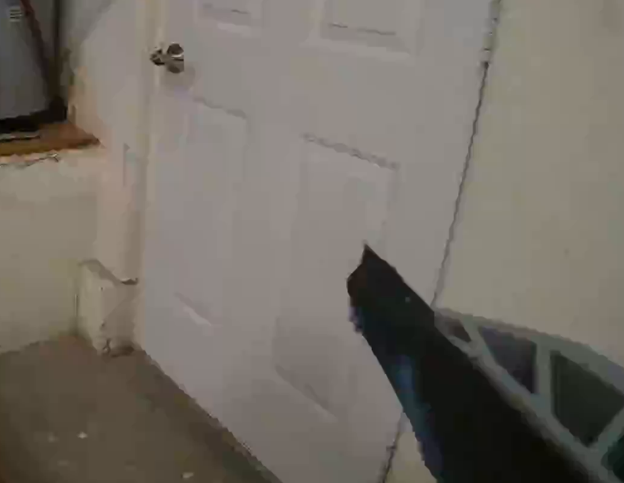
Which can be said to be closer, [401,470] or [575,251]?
[575,251]

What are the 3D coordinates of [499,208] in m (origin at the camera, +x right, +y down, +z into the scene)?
(0.263, -0.044, 0.870)

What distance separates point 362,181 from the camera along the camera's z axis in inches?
41.21

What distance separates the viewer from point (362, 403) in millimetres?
1146

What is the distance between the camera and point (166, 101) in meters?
1.360

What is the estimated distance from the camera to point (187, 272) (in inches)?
56.72

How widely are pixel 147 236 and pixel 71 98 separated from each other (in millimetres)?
493

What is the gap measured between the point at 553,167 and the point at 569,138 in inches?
1.69

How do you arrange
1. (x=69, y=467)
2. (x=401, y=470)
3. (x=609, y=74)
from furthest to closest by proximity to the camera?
(x=69, y=467) → (x=401, y=470) → (x=609, y=74)

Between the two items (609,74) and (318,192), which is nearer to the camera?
(609,74)

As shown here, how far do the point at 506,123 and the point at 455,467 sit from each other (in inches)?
31.69

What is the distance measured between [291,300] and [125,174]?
594mm

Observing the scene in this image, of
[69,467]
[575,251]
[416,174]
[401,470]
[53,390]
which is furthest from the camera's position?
[53,390]

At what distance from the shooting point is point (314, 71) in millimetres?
1067

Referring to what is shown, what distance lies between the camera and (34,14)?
4.415 ft

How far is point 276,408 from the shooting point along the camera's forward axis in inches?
51.90

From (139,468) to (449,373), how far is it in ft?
4.536

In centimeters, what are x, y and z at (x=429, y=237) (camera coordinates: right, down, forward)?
(18.6, -0.5, 97.4)

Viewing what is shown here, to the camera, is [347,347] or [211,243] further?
[211,243]

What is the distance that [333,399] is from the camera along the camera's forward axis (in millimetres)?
1197

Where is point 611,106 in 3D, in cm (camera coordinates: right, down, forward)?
(36.7, -15.7, 73.8)

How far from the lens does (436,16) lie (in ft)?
2.912

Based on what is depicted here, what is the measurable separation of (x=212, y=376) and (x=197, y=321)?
0.443ft
